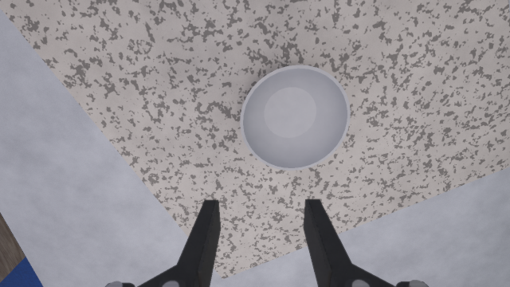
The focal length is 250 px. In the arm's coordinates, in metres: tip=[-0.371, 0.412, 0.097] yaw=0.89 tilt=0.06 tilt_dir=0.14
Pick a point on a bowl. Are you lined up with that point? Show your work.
Bowl: at (295, 117)
Where the gripper would land: (251, 110)
Gap right in the picture ≈ 0.048 m
Gap up in the picture ≈ -0.014 m
Picture right, in the arm's axes = (cos(yaw), sin(yaw)) = (cos(0.89), sin(0.89)) = (0.629, 0.777)
Picture up, in the arm's axes = (-sin(yaw), cos(yaw)) = (-0.777, 0.629)
Move = gap right * picture right + gap up * picture up = 0.048 * (0.629, 0.777) + (-0.014) * (-0.777, 0.629) = (0.041, 0.028) m
Target = tip + move = (-0.371, 0.412) + (0.041, 0.028) = (-0.330, 0.440) m
Distance to move = sqrt(0.041^2 + 0.028^2) = 0.050 m
Lined up (within 0.02 m)? 0.050 >= 0.02, so no
